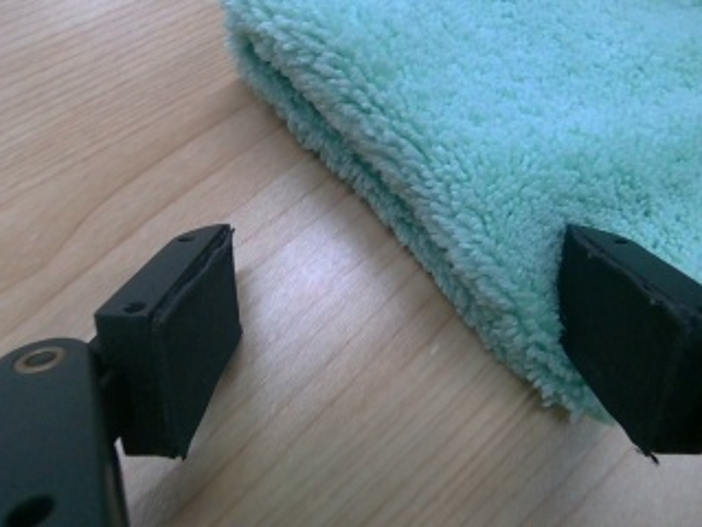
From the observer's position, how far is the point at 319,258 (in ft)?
0.368

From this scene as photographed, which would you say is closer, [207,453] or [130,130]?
[207,453]

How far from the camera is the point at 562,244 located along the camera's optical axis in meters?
0.090

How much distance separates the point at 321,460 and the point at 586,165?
0.079 metres

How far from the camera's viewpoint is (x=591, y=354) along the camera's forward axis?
0.265ft

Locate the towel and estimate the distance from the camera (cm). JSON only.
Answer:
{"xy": [560, 121], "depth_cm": 10.2}

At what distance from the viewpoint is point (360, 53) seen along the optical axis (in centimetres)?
9.5

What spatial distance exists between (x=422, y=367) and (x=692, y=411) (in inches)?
2.00

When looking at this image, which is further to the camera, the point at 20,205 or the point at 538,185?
the point at 20,205

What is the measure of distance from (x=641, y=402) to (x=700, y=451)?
0.035 feet

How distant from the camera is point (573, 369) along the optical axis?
8.8 cm

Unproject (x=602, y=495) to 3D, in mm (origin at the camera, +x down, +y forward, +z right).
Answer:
(48, 97, 52)

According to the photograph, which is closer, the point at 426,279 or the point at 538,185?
the point at 538,185

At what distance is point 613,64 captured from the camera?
0.345 feet

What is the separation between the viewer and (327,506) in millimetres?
93

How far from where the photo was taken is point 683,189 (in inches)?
3.75

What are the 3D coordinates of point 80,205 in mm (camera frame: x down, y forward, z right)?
(-14, 113, -64)

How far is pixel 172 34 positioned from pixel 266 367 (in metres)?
0.097
